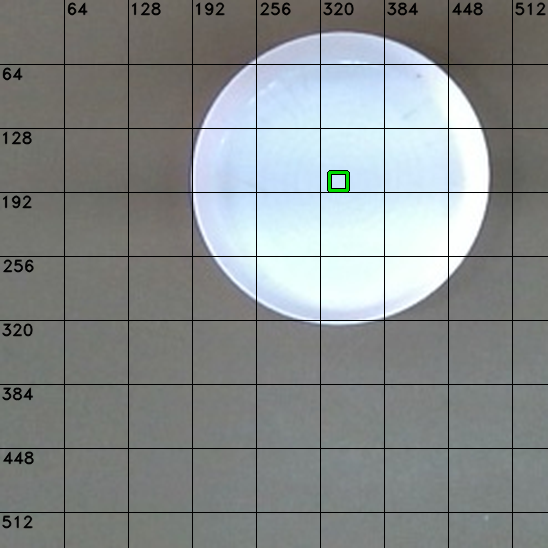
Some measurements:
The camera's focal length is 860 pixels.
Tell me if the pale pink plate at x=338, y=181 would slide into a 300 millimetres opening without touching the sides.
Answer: yes
